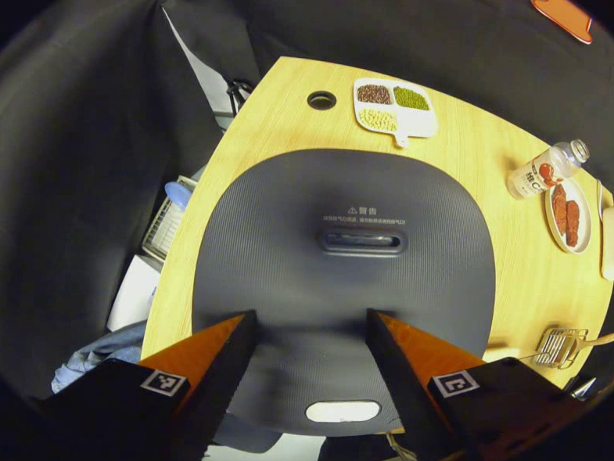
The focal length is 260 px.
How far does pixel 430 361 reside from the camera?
0.291 feet

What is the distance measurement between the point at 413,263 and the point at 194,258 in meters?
0.318

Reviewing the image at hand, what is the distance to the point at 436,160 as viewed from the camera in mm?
379

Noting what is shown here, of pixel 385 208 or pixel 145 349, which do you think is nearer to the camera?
pixel 385 208

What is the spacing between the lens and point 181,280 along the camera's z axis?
0.340 metres

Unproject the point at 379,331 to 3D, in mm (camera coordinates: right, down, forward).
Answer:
(41, 65, 127)

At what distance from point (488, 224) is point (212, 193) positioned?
0.471 metres

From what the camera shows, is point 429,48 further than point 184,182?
No

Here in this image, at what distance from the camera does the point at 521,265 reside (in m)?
0.328

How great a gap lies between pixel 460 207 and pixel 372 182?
70 millimetres

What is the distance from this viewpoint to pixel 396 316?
145 mm

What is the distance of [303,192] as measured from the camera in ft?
0.530

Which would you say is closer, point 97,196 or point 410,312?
point 410,312

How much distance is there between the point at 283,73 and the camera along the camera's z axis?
441 mm

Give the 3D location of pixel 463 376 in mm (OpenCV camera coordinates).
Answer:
(60, 66, 67)

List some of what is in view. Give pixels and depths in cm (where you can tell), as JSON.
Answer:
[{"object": "closed rice cooker", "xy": [344, 276], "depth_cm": 14.9}, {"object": "button", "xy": [343, 411]}]

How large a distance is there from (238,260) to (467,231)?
0.159 m

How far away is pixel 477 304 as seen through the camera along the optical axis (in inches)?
5.60
